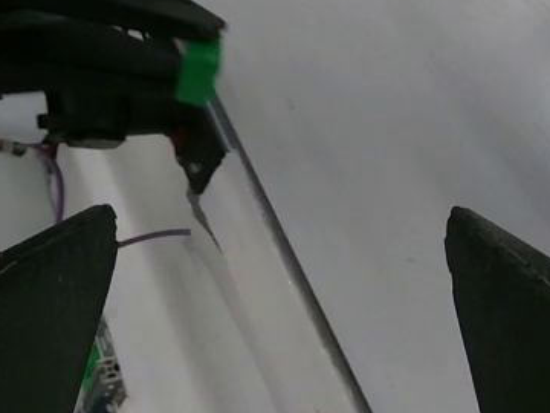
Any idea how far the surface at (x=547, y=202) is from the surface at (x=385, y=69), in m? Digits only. 0.138
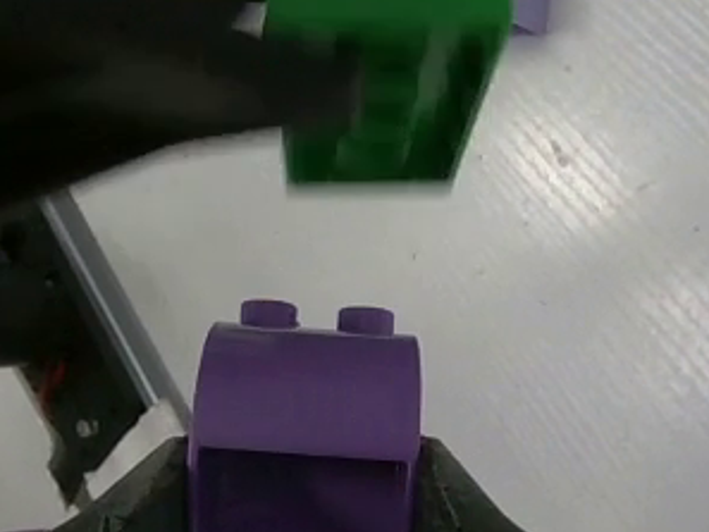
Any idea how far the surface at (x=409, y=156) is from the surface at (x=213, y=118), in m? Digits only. 0.031
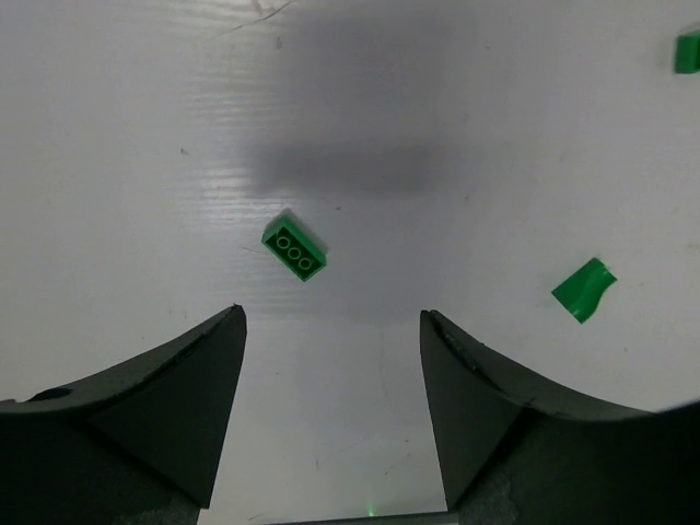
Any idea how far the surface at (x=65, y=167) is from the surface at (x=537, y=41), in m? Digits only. 0.222
